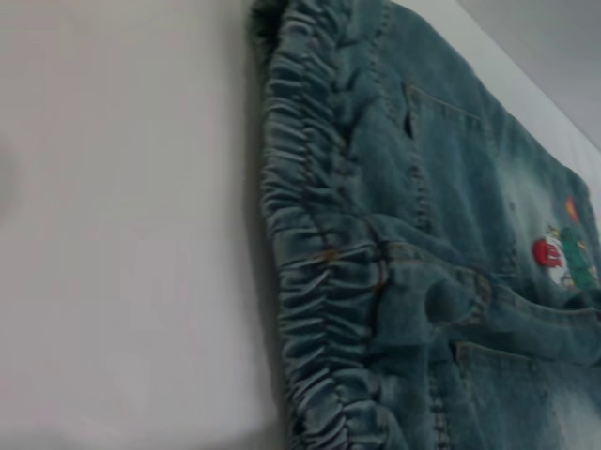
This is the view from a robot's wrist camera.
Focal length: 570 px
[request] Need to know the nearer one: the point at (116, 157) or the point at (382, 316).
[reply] The point at (116, 157)
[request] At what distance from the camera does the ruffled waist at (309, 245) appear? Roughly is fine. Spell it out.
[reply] Twenty-three centimetres
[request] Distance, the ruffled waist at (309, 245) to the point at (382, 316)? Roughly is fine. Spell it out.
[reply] Four centimetres
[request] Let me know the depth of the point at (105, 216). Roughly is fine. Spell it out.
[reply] Nineteen centimetres
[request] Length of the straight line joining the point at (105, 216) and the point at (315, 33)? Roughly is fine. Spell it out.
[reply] Fifteen centimetres
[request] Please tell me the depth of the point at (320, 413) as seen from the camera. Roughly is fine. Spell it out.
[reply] Twenty-one centimetres
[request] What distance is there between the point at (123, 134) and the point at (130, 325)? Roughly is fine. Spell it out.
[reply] Seven centimetres
